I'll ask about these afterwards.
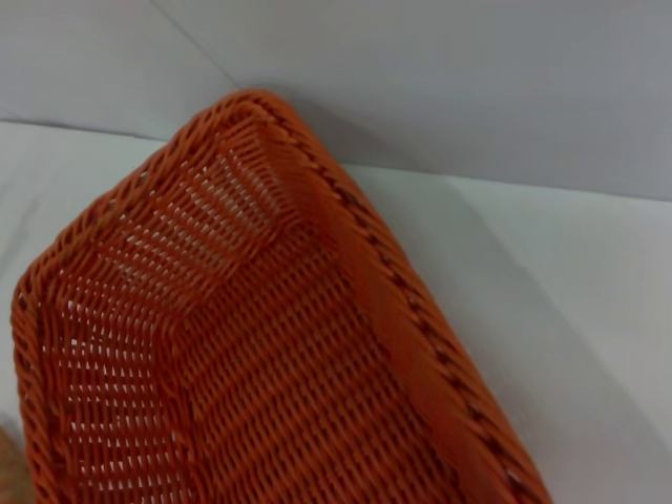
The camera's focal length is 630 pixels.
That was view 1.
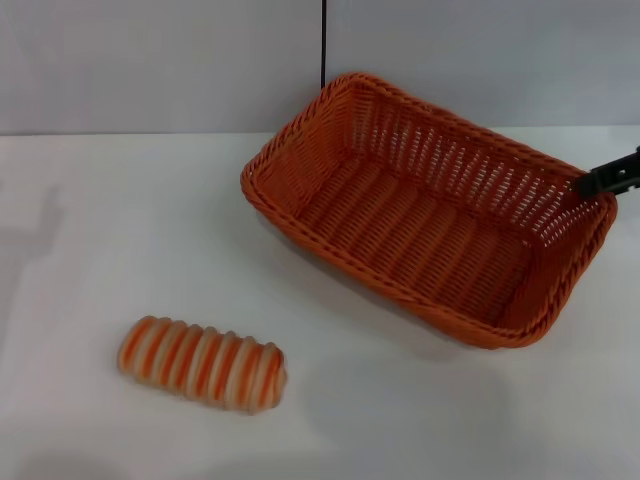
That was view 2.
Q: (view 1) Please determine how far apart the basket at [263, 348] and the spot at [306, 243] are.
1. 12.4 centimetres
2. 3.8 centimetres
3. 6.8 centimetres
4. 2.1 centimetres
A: 3
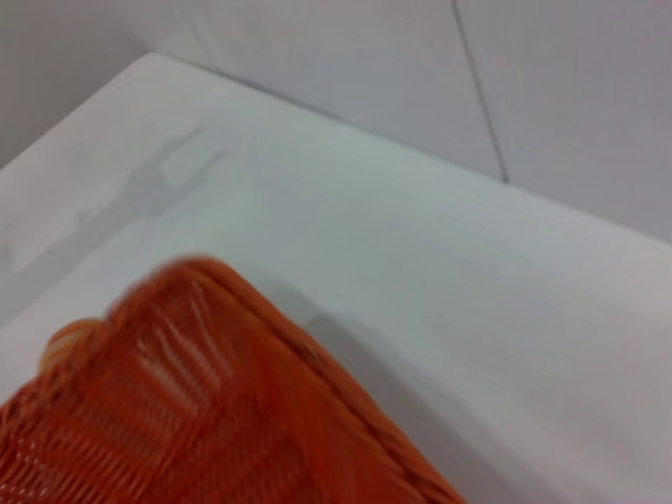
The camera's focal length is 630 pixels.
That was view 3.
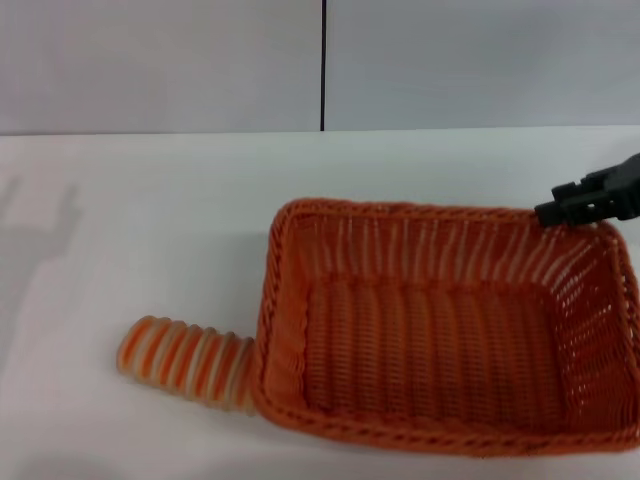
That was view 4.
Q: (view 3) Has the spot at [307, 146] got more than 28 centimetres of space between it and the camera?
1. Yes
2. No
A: 1
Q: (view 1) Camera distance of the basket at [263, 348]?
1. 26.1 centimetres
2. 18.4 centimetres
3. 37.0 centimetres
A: 3
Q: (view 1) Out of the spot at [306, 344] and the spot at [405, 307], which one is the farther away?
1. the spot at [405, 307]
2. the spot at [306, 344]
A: 2
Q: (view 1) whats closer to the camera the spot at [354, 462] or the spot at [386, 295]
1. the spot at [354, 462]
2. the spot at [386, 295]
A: 2
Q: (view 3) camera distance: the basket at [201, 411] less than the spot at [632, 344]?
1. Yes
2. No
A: 2
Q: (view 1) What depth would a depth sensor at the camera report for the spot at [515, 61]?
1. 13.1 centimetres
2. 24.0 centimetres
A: 2
